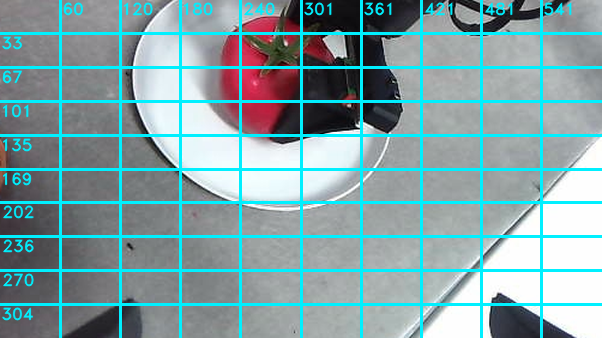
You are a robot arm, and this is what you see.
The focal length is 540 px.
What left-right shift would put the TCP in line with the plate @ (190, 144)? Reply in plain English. Centering the tool tip on the plate @ (190, 144) calls for a sideways translation of 8.5 centimetres to the left.
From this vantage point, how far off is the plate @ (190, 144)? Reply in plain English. In this image, the depth of the plate @ (190, 144) is roughly 35.8 centimetres.
